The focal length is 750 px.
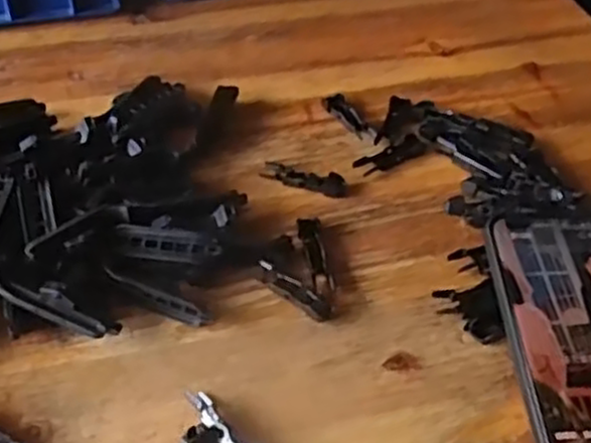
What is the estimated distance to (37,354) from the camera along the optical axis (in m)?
0.390

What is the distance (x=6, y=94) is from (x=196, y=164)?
0.547 feet

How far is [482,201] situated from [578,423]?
0.160 m

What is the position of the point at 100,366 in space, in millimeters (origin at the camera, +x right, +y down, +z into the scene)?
(-103, 77, 387)

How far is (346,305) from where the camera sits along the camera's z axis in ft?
1.395

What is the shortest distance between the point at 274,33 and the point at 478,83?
0.172m

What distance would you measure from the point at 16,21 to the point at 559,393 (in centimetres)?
49.5

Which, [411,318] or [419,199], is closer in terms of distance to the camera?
[411,318]

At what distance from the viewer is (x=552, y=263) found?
0.412m

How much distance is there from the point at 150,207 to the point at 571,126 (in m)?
0.323

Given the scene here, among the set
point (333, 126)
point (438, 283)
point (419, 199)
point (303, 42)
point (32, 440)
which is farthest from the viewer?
point (303, 42)

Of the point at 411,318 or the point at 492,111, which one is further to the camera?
the point at 492,111

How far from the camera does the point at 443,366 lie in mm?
401

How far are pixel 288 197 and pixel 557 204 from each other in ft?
0.563

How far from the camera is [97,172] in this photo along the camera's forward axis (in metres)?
0.460

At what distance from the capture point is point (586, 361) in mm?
379

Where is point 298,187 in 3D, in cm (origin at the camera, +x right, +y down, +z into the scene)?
(0.2, -2.2, 49.1)

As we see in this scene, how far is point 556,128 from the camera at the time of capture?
0.564 meters

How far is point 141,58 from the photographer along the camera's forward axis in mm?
586

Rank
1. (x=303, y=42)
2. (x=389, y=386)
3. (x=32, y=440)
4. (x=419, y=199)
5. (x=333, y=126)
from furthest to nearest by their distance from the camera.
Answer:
(x=303, y=42), (x=333, y=126), (x=419, y=199), (x=389, y=386), (x=32, y=440)

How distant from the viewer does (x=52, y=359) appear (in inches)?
15.30

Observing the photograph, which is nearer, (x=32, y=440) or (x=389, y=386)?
(x=32, y=440)

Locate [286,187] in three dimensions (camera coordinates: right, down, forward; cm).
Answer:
(-0.6, -2.2, 49.0)
